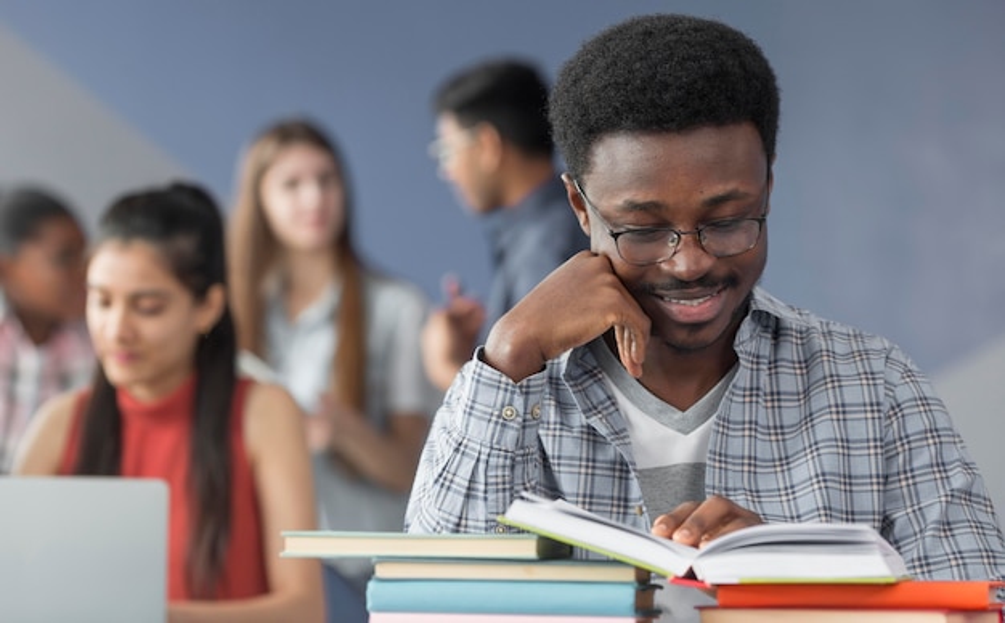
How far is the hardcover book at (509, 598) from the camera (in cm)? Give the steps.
Opposite edges: (367, 596), (652, 600)
Physical size: about 20.9 cm
Apparent size = sqrt((652 - 367)^2 + (600 - 596)^2) = 285 px
Focal length: about 2240 px
Distance from the camera = focal length * physical size / apparent size = 2240 * 20.9 / 285 = 164.3 cm
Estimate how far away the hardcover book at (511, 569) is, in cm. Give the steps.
Opposite edges: (375, 571), (646, 571)
Physical size: about 19.9 cm
Apparent size = 646 - 375 = 271 px
Distance from the camera = focal length * physical size / apparent size = 2240 * 19.9 / 271 = 164.5 cm
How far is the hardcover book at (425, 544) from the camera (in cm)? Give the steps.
Opposite edges: (284, 544), (567, 546)
Physical size: about 21.1 cm
Apparent size = sqrt((567 - 284)^2 + (546 - 544)^2) = 283 px
Distance from the camera = focal length * physical size / apparent size = 2240 * 21.1 / 283 = 167.0 cm
